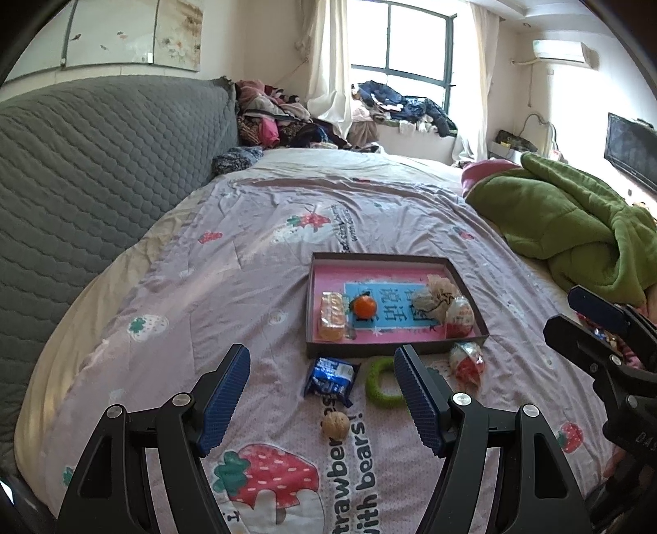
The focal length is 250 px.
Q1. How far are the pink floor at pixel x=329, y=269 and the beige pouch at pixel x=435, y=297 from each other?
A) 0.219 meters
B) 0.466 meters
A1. A

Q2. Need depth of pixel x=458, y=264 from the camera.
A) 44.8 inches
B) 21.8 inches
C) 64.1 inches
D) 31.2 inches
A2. B

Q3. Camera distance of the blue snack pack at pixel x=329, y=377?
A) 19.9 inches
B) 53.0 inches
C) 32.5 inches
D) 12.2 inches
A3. D

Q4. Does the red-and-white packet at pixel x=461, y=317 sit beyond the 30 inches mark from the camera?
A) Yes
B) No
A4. B

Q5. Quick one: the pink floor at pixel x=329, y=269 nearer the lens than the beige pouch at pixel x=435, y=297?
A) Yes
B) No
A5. B

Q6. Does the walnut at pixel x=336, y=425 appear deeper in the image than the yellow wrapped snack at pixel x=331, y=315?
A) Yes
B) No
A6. B

